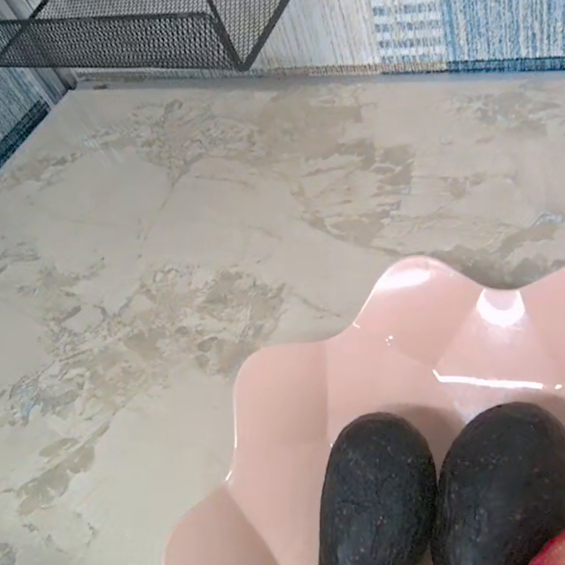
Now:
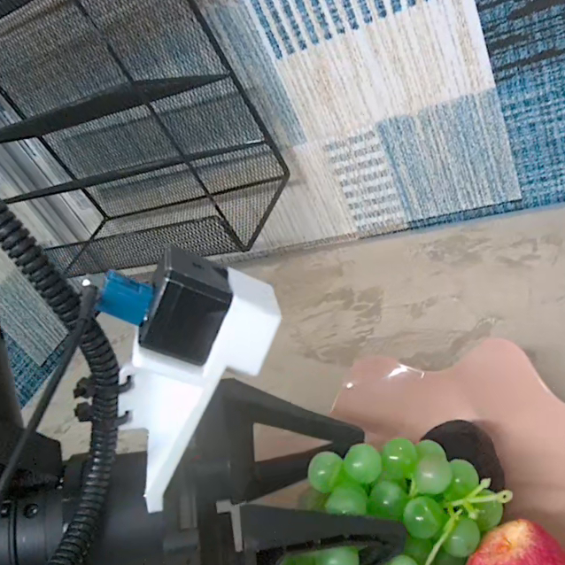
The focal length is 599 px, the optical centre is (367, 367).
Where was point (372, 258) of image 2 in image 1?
[401, 104]
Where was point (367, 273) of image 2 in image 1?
[394, 124]
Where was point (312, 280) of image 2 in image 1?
[320, 121]
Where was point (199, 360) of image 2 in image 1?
moved
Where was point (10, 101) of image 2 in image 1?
out of view
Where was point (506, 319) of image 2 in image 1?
out of view
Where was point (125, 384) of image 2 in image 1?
moved
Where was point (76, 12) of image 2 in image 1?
out of view
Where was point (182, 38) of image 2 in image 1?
out of view
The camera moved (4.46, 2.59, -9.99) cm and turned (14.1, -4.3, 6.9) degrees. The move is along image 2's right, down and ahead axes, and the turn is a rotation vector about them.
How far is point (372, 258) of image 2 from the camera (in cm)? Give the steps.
In image 1: (401, 104)
Lens distortion: small, but non-square pixels can throw off triangulation
Depth ≈ 64.1 cm
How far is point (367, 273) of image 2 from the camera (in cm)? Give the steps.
In image 1: (394, 124)
Lens distortion: small, but non-square pixels can throw off triangulation
Depth ≈ 62.3 cm
